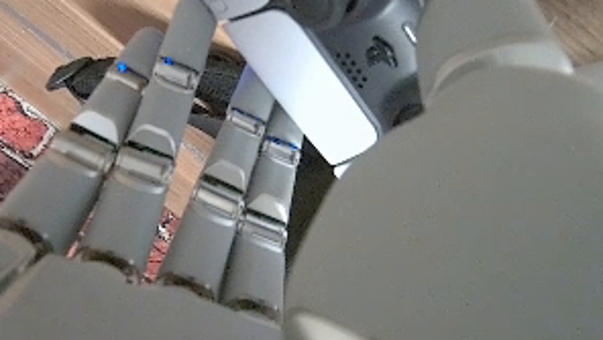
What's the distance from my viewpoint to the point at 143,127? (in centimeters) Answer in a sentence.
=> I'd estimate 11.2 cm.
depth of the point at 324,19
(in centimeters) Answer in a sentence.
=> The camera is 10.6 cm from the point at 324,19.
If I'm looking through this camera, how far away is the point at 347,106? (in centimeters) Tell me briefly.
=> 13.1 cm.
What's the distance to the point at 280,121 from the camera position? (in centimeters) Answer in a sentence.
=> It's roughly 14.7 cm from the lens.
